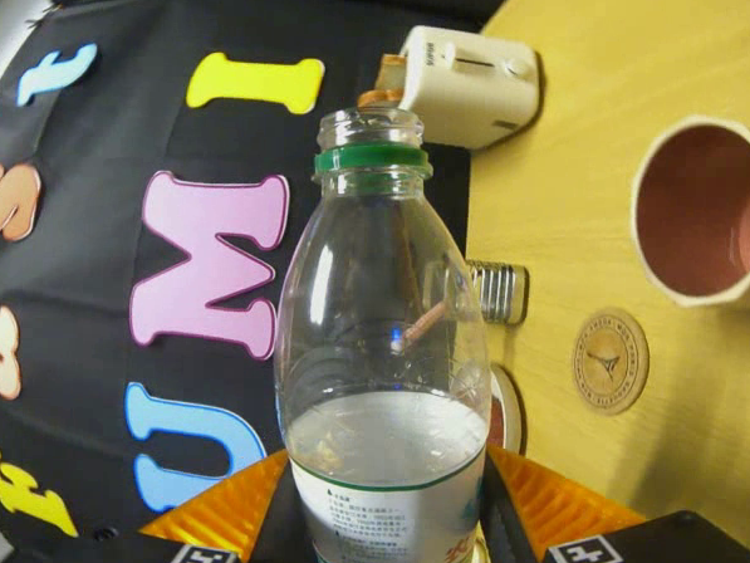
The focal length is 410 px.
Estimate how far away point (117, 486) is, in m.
0.60
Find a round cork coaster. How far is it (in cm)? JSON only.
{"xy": [611, 344], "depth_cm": 30.9}
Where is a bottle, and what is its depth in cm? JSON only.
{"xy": [381, 366], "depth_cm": 10.0}
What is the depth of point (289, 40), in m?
0.74
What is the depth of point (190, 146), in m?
0.69
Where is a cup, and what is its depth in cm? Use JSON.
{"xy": [721, 194], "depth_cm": 14.3}
